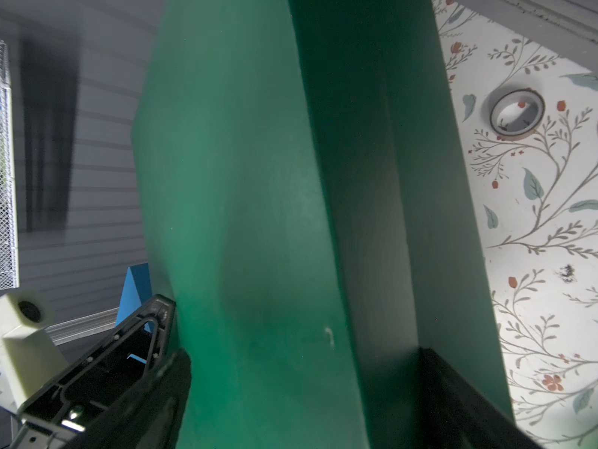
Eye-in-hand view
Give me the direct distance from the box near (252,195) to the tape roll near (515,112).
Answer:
31.7 centimetres
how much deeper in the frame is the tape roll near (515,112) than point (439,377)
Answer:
18.7 centimetres
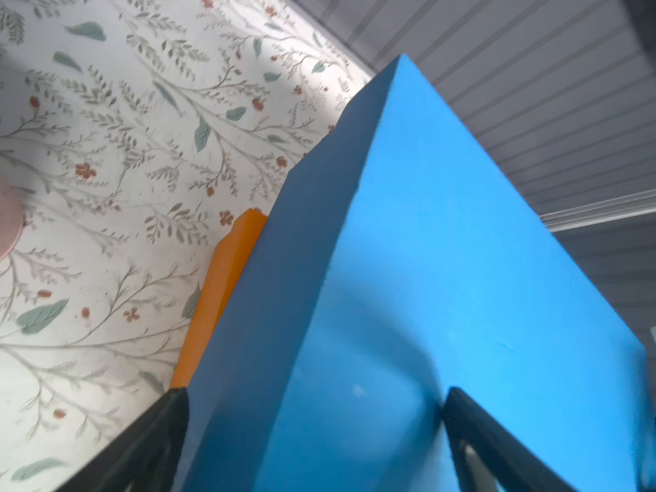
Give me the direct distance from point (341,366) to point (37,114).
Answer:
32.2 centimetres
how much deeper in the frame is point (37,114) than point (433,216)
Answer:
10.8 centimetres
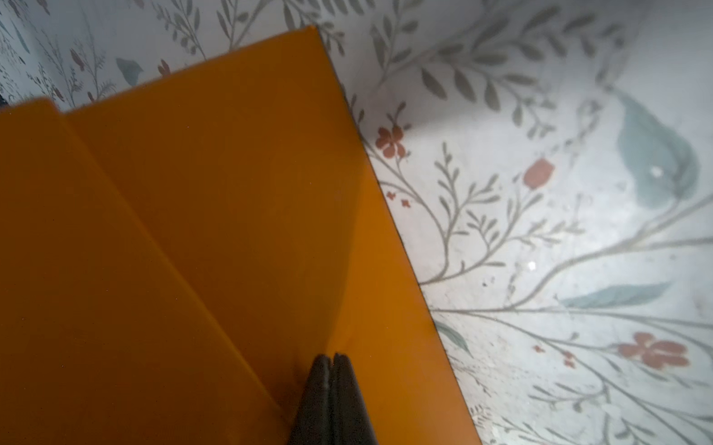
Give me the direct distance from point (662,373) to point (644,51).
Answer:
9.8 centimetres
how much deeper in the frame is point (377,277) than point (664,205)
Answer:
4.0 centimetres
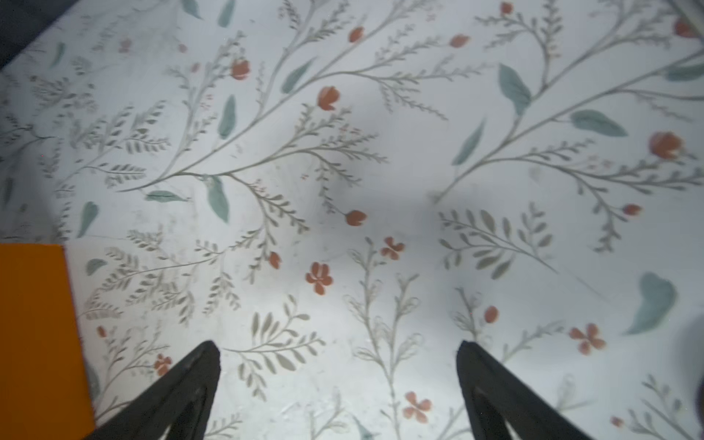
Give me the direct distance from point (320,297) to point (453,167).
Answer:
10.4 centimetres
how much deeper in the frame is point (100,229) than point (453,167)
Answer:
6.4 centimetres
